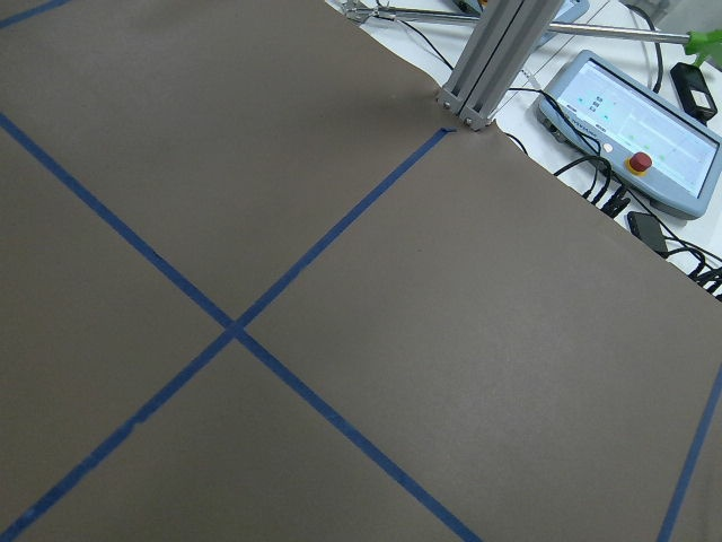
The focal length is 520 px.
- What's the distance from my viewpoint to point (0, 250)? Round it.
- Around 42 cm.
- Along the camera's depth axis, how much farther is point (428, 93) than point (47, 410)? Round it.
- by 26 cm
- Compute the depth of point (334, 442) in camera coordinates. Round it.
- Depth: 41 cm.
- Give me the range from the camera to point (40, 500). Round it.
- Estimated at 35 cm.
